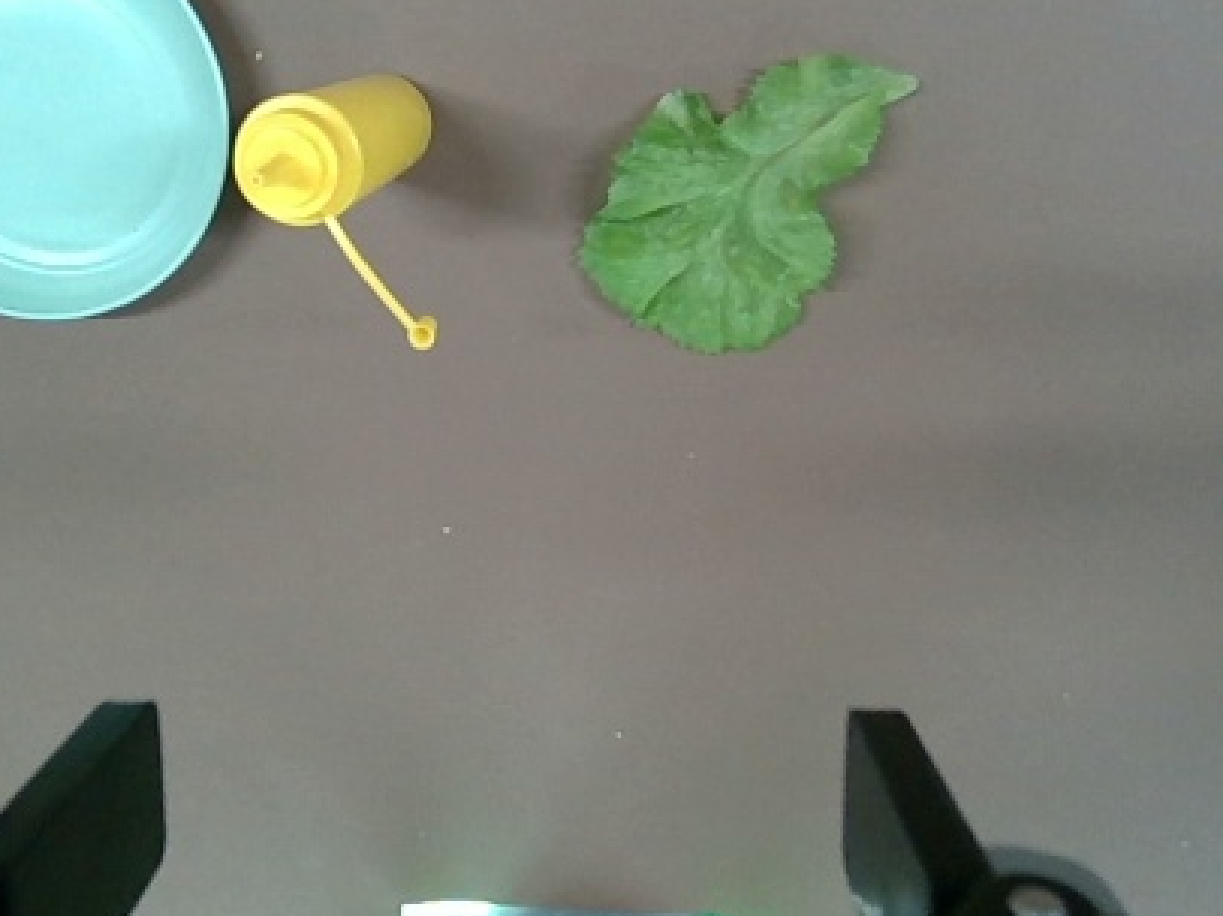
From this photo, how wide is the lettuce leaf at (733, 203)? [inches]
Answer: about 4.0 inches
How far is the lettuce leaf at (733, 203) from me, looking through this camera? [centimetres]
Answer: about 54.3 centimetres
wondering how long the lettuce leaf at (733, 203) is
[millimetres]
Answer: about 142 millimetres
